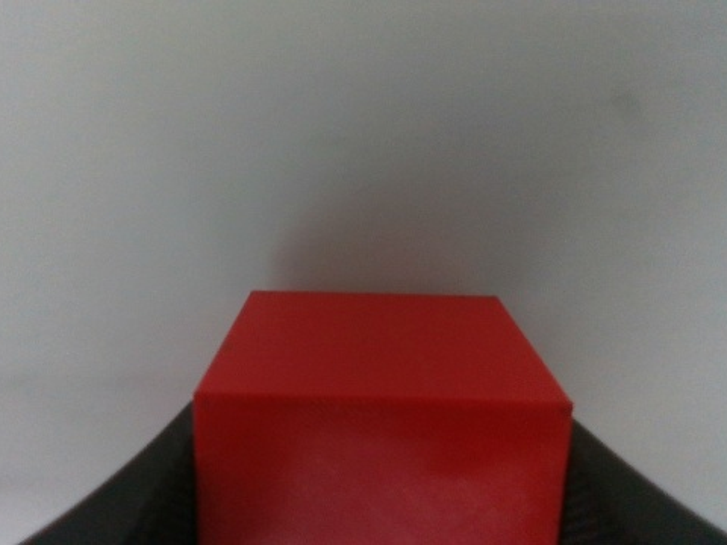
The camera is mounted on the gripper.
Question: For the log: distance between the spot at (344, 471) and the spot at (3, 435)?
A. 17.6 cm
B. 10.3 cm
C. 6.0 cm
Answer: B. 10.3 cm

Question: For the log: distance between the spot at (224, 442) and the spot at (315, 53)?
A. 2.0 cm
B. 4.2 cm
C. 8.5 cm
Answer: C. 8.5 cm

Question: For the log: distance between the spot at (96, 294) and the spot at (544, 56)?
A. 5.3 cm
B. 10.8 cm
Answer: B. 10.8 cm

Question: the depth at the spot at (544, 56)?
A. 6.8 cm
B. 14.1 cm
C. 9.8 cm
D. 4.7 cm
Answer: B. 14.1 cm

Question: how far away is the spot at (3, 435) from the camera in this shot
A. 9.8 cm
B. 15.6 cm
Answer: B. 15.6 cm

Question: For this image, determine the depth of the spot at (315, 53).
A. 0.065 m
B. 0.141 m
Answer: B. 0.141 m

